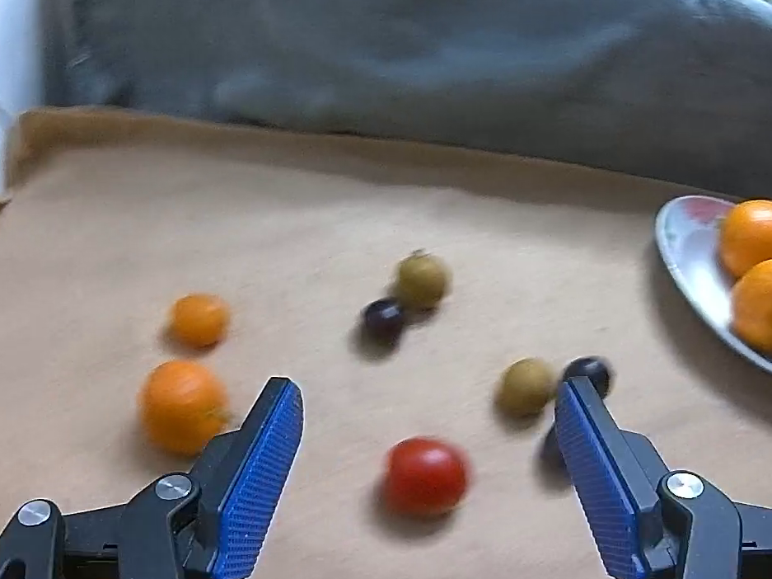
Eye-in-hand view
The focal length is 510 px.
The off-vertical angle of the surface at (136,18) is 7 deg.
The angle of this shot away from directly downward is 44 deg.
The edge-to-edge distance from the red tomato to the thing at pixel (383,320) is 2.4 inches.
